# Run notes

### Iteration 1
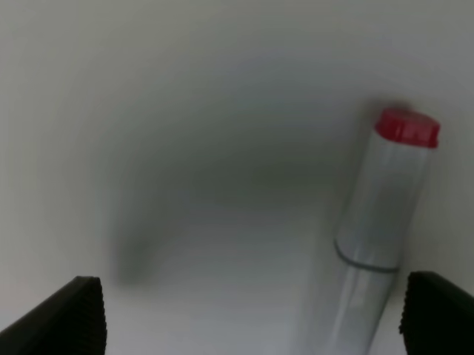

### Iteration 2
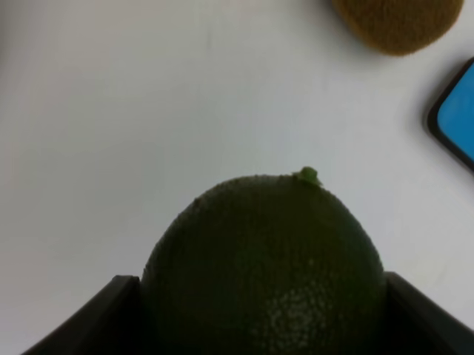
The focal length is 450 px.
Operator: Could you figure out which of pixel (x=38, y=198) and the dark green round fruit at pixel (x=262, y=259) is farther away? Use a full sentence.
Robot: Of pixel (x=38, y=198) and the dark green round fruit at pixel (x=262, y=259), the more remote from the camera is pixel (x=38, y=198).
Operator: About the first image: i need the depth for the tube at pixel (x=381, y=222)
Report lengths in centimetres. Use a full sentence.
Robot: The distance from the camera to the tube at pixel (x=381, y=222) is 10.4 centimeters.
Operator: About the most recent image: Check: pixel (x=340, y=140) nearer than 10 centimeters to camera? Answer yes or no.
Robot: No
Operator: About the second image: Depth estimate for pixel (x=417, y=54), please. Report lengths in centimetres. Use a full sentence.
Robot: The z-distance from the camera to pixel (x=417, y=54) is 20.7 centimeters.
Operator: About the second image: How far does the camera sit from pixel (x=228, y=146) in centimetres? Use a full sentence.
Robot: Pixel (x=228, y=146) sits 20.3 centimeters from the camera.
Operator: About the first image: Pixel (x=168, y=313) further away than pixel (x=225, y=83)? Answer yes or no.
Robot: Yes
